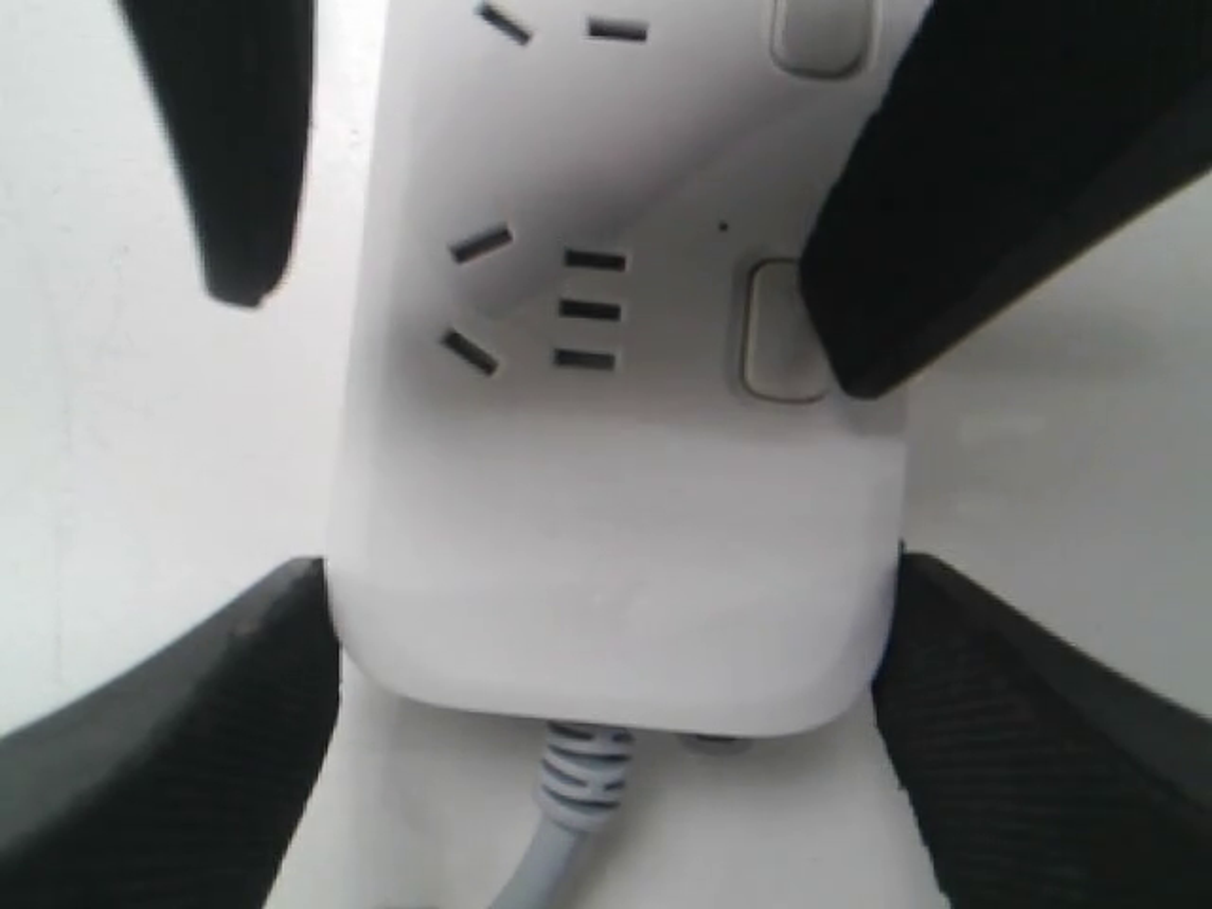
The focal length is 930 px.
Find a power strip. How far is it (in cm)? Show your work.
Location: (616, 506)
Edges: (354, 338), (827, 368)
Size in pixels = √((827 - 354)² + (368 - 338)²) = 474 px
True size ≈ 5.8 cm
Depth = focal length × true size / size in pixels = 930 × 5.8 / 474 = 11.4 cm
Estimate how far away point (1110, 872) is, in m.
0.07
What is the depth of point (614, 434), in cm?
11.3
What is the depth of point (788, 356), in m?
0.12
